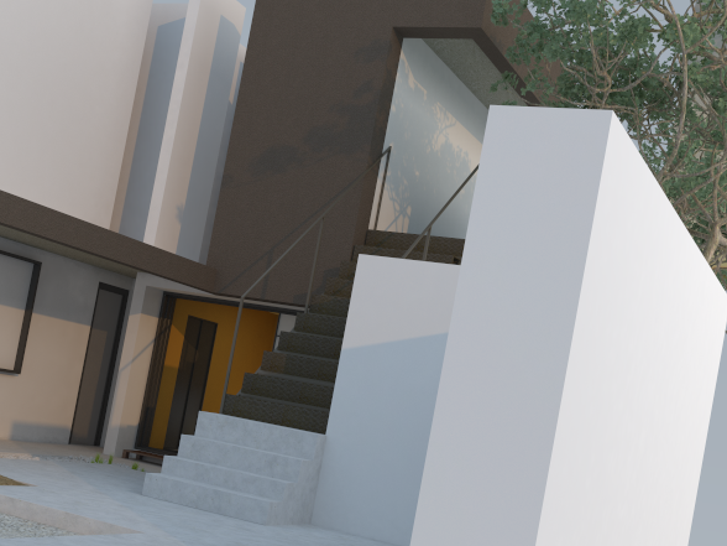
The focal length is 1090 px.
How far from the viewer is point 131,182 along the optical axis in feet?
46.7

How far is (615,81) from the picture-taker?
10.3m

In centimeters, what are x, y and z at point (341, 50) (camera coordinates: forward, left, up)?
(1198, 24, 237)

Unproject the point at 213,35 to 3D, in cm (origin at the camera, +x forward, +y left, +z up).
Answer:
(1359, 184, 288)

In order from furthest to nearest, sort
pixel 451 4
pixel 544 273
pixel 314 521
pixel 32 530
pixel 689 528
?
pixel 451 4 > pixel 314 521 > pixel 689 528 > pixel 32 530 > pixel 544 273

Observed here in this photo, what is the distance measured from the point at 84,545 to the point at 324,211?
21.2 feet

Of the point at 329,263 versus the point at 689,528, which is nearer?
the point at 689,528

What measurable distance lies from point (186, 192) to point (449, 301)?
5.68 meters

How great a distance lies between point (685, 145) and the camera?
1349cm

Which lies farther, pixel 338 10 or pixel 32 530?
pixel 338 10

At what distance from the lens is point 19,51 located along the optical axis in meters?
11.8

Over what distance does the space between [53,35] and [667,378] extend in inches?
341

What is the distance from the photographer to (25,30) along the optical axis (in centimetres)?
1187

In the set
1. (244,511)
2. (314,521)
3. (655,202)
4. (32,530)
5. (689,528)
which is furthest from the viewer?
(314,521)

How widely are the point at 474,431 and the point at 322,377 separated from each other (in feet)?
18.5

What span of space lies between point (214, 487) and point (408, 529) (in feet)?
5.11

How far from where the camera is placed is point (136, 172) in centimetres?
1424

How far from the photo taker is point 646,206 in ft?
16.2

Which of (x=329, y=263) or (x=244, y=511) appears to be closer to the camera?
(x=244, y=511)

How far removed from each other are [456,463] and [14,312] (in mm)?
8963

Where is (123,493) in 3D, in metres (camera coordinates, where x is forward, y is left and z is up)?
(8.44, 1.90, -1.73)

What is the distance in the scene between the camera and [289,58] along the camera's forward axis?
12237 millimetres

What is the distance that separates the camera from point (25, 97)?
12.0 metres
